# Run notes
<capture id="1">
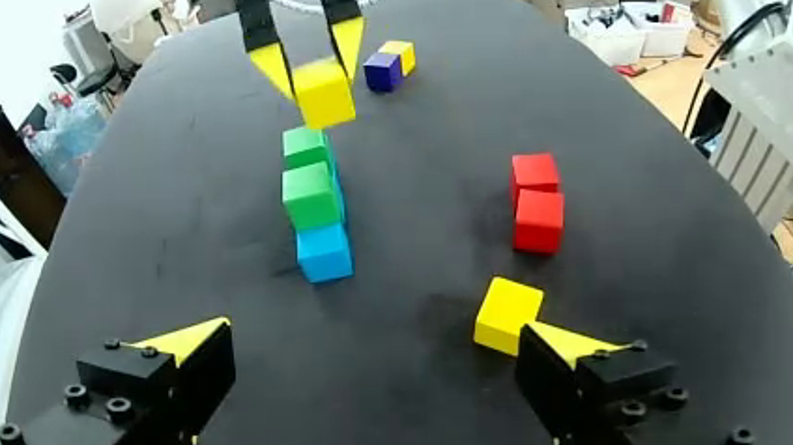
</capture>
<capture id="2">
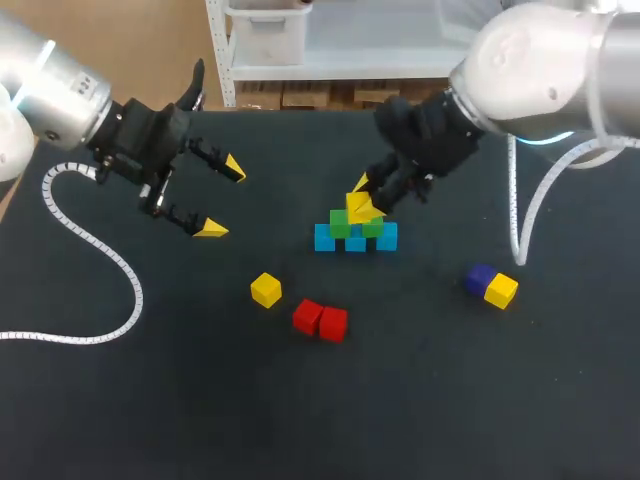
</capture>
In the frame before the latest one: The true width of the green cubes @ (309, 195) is 3 cm.
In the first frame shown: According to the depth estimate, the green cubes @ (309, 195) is 24 cm from the camera.
